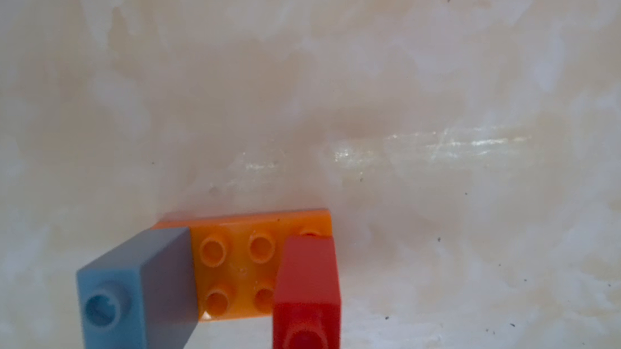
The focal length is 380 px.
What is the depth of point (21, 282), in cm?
13.9
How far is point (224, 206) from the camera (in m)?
0.136
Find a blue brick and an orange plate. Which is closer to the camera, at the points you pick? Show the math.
Blue brick: at (137, 286), depth ≈ 8.9 cm
Orange plate: at (238, 244), depth ≈ 12.3 cm
Depths: 8.9 < 12.3
Closer: blue brick
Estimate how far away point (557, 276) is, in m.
0.135
